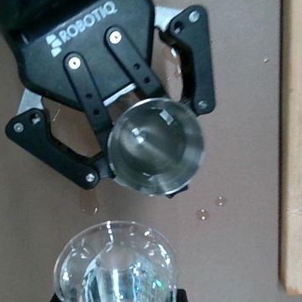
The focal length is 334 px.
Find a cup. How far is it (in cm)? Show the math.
Pixel: (153, 145)
Edge pixels: (155, 98), (155, 195)
Apparent span = 195 - 98 = 97 px
Actual span: about 4.6 cm
Depth = focal length * actual span / apparent span = 334 * 4.6 / 97 = 15.8 cm
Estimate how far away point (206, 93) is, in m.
0.164
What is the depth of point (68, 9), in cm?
13.6
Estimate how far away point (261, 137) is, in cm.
30.2
